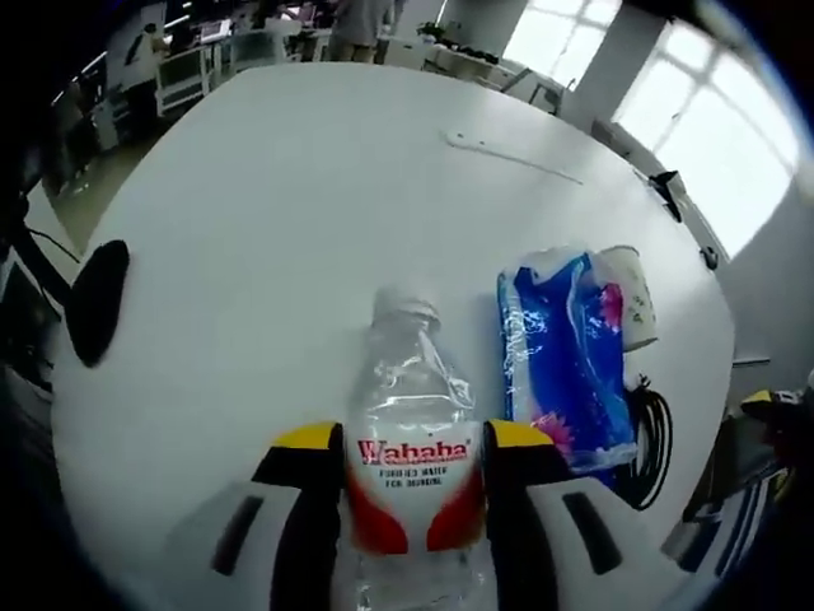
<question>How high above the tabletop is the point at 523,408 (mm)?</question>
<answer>It's 21 mm up.</answer>
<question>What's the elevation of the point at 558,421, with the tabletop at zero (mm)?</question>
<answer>Its height is 26 mm.</answer>
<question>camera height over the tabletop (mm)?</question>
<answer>It's 144 mm up.</answer>
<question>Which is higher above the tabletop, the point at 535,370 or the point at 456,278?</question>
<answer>It's the point at 535,370.</answer>
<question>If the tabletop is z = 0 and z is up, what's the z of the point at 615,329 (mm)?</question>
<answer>Its height is 35 mm.</answer>
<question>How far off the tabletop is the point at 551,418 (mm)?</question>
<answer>Its height is 25 mm.</answer>
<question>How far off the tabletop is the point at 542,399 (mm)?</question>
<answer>It's 24 mm up.</answer>
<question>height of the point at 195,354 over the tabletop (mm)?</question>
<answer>Its height is 0 mm.</answer>
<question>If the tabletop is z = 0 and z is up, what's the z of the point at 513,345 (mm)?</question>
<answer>Its height is 23 mm.</answer>
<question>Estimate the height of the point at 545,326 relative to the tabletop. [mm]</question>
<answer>It's 30 mm up.</answer>
